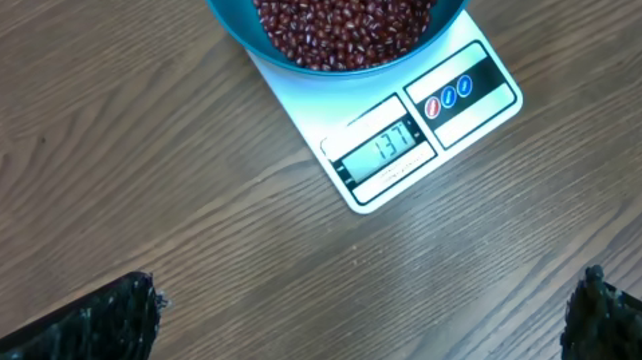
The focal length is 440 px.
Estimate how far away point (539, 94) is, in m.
0.337
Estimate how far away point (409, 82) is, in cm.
31.7
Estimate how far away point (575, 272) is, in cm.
31.9
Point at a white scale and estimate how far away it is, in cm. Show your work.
Location: (388, 122)
Edge pixels: (304, 137), (473, 24)
Apparent size = √((473 - 304)² + (137 - 24)²) = 203 px
Real size ≈ 15.0 cm
Depth = focal length · real size / apparent size = 440 · 15.0 / 203 = 32.5 cm
